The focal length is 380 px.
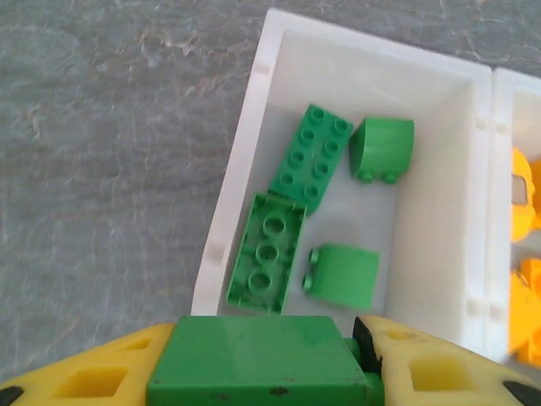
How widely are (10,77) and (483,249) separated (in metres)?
0.292

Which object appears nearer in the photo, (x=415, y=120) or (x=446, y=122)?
(x=446, y=122)

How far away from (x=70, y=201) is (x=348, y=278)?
0.170m

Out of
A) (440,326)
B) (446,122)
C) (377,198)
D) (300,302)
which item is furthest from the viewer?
(377,198)

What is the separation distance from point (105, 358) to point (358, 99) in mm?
193

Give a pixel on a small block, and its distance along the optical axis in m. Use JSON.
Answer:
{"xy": [344, 274], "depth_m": 0.208}

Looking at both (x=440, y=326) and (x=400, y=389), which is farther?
(x=440, y=326)

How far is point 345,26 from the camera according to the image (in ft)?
0.937

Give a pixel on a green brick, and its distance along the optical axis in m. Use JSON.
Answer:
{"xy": [254, 367], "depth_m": 0.062}

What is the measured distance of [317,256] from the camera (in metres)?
0.222

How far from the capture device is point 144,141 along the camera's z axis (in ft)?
0.793

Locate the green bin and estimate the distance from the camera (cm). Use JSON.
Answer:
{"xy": [236, 161], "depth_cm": 16.4}

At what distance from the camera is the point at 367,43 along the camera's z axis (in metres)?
0.187

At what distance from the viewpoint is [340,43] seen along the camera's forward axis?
186 mm

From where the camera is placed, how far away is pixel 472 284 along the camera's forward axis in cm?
16.1

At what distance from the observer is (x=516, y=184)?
0.748 ft

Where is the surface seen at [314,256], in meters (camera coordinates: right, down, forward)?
(0.026, 0.031, 0.221)

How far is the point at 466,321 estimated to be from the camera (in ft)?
0.515

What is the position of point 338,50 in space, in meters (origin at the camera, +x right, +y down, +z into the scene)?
(0.034, -0.076, 0.188)

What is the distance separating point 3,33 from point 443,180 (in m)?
0.292
